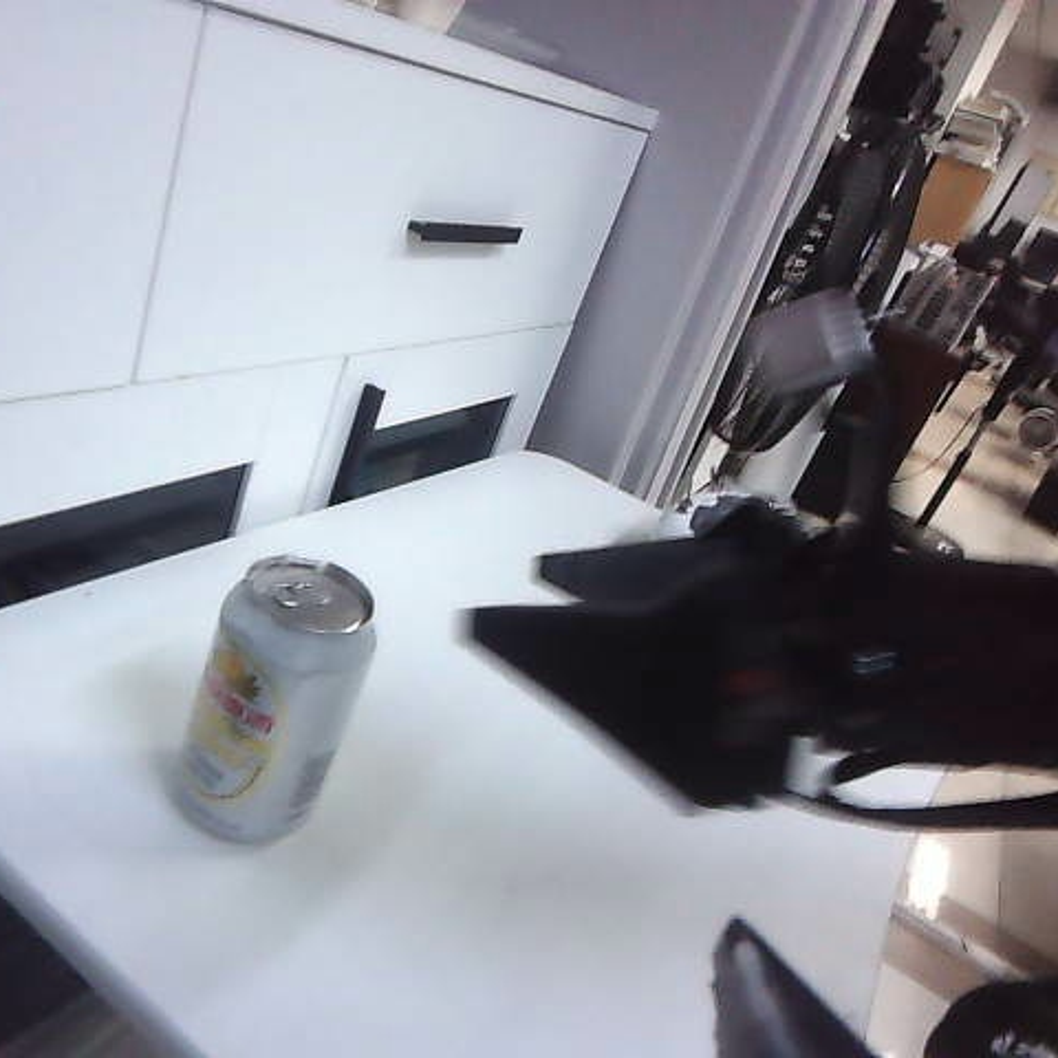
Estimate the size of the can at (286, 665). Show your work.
Physical size ≈ 12.6 cm
Edge pixels: (236, 841), (317, 561)
Size in the image = √((317 - 236)² + (841 - 561)²) = 291 px
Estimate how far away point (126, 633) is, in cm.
54.5
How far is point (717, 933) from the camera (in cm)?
47.7
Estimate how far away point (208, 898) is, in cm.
40.5
